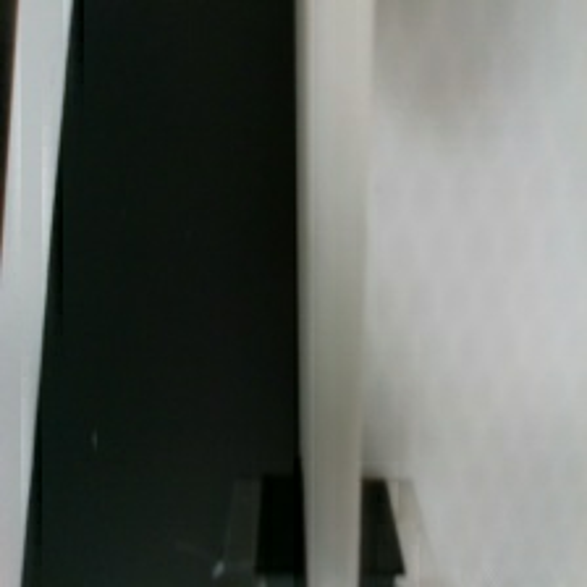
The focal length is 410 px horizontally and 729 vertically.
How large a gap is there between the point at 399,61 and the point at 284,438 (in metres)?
0.060

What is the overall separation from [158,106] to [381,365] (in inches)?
2.61

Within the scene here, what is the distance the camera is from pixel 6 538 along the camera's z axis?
0.365 ft

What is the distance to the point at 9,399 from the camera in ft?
0.344

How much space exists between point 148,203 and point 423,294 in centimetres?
7.0

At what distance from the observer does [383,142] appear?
4.06 inches

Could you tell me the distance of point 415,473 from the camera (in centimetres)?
11.5

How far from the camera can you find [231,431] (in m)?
0.106

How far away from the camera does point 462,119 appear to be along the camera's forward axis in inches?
4.01

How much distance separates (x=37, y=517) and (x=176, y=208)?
2.45 inches

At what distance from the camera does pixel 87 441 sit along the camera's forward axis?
107 mm

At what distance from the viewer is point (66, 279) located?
0.100m

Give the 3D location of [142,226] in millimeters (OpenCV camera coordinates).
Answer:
(-37, -8, 98)

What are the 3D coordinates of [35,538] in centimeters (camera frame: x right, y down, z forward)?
(-7.1, 3.8, 11.1)

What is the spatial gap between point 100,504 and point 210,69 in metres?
0.070

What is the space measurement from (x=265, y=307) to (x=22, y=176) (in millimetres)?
59

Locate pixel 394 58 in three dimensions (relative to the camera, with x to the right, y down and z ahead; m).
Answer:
(0.023, -0.031, 0.100)

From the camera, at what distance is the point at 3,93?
9.2 cm
